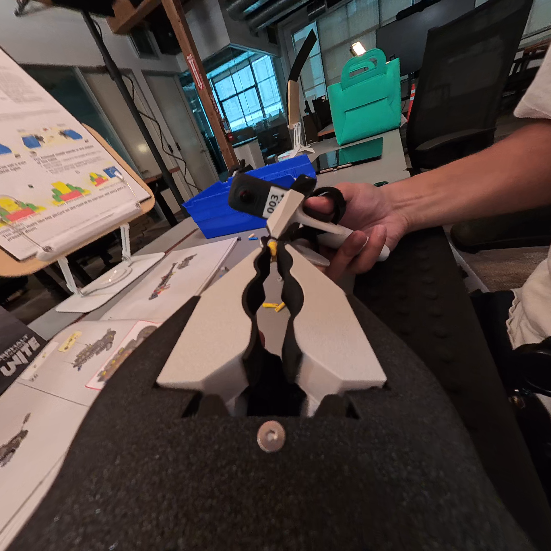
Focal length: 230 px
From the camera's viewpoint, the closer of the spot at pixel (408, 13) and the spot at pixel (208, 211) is the spot at pixel (208, 211).
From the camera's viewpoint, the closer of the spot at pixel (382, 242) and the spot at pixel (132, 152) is the spot at pixel (382, 242).
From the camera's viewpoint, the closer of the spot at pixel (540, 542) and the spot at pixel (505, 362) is the spot at pixel (540, 542).
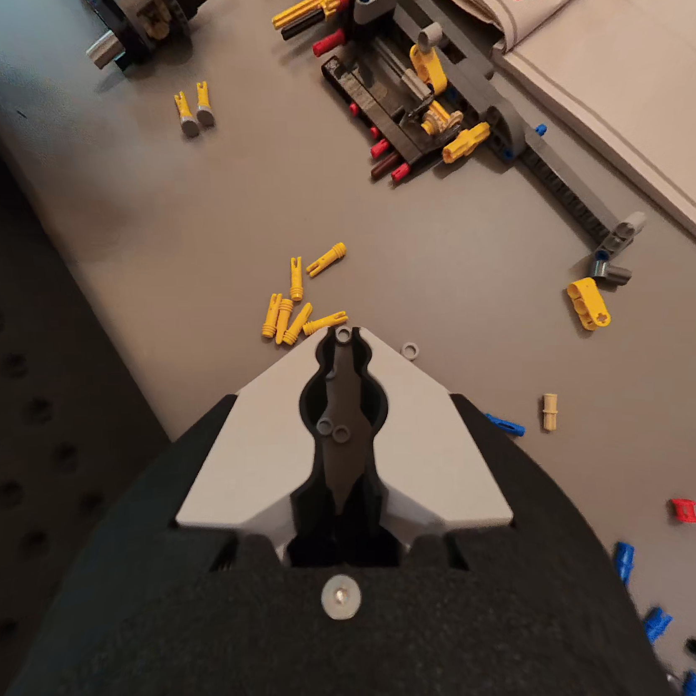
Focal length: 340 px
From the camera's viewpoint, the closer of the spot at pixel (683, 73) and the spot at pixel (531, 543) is the spot at pixel (531, 543).
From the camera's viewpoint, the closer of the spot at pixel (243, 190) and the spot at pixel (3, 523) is the spot at pixel (3, 523).
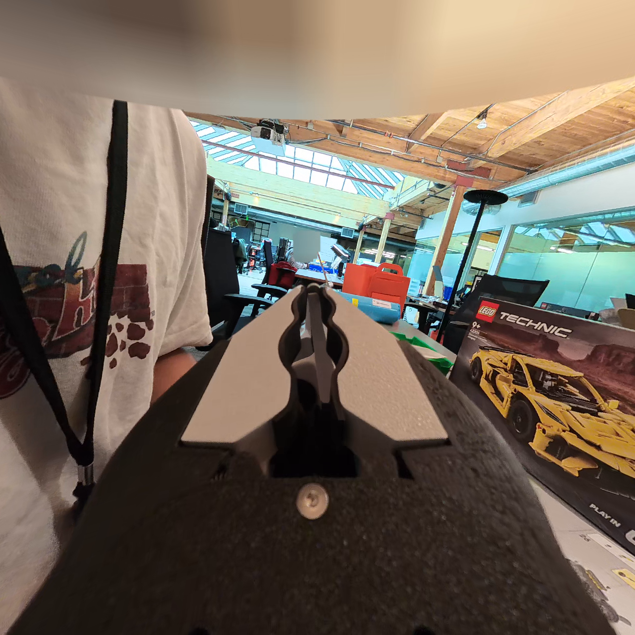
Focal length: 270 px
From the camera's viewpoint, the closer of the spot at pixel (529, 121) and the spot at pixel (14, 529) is the spot at pixel (14, 529).
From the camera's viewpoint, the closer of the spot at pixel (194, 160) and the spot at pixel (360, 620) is the spot at pixel (360, 620).
